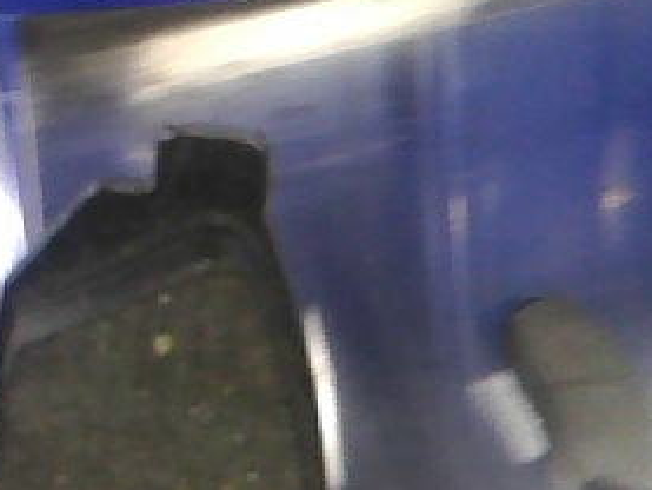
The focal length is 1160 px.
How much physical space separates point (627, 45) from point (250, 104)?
0.208 meters

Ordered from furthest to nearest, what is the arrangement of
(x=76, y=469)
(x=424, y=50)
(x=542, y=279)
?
(x=424, y=50) > (x=542, y=279) > (x=76, y=469)

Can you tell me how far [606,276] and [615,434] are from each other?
9.7 centimetres

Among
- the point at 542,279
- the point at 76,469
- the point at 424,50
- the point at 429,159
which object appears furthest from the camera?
the point at 424,50

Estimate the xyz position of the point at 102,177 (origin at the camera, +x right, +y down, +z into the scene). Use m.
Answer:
(-0.102, -0.031, 0.524)

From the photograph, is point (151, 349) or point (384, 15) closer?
point (151, 349)

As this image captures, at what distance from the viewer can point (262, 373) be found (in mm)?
107

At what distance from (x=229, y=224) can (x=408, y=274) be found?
379mm

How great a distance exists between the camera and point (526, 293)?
48.0cm

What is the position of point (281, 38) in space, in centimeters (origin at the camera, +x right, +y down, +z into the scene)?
(-2.5, -11.0, 63.4)

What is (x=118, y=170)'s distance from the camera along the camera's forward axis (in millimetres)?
527

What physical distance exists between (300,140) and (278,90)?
1.73 inches

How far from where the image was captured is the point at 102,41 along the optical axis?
62.4 cm

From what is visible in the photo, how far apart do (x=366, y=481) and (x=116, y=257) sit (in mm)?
296

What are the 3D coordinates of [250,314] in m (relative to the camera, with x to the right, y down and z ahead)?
(-0.007, 0.006, 0.106)

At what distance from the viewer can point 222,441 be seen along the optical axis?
0.350 feet

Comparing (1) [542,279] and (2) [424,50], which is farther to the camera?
(2) [424,50]

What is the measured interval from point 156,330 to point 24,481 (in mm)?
19

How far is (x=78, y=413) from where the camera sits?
0.346 feet

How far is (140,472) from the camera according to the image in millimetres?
106

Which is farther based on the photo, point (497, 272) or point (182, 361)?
point (497, 272)

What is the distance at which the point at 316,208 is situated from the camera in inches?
20.31

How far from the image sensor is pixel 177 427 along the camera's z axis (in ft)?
0.348
